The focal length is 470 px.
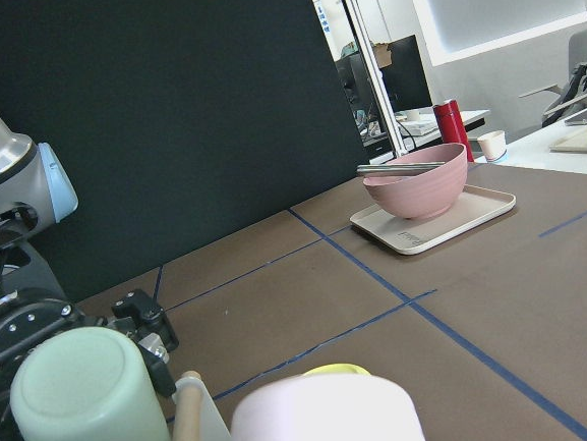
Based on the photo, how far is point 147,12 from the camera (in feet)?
3.973

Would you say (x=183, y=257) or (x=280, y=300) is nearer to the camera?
(x=280, y=300)

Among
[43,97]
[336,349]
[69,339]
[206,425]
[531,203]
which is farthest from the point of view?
[43,97]

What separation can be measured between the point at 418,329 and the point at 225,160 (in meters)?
0.891

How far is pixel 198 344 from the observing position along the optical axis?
0.756 metres

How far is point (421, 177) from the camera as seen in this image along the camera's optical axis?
799mm

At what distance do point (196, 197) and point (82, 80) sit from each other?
416 mm

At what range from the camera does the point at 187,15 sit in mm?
1238

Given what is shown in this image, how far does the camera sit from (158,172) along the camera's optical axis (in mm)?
1288

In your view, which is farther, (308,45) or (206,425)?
(308,45)

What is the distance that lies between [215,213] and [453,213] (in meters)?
0.714

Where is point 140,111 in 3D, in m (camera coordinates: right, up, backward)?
(-0.407, 0.291, -1.249)

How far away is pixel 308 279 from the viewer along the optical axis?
2.731 feet

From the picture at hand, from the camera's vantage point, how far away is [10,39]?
1142 millimetres

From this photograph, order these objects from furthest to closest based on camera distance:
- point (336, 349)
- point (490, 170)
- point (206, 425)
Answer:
1. point (490, 170)
2. point (336, 349)
3. point (206, 425)

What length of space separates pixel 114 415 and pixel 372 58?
4.297 ft

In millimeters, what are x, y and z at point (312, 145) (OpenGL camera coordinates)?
(57, 224, -1393)

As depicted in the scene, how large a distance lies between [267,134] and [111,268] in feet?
1.881

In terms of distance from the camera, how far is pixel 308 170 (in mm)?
1400

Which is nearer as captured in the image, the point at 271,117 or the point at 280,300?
the point at 280,300

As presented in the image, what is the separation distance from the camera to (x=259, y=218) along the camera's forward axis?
1382 millimetres

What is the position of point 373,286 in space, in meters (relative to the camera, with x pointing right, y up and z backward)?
(0.121, -0.100, -0.711)

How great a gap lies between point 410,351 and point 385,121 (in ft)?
3.224
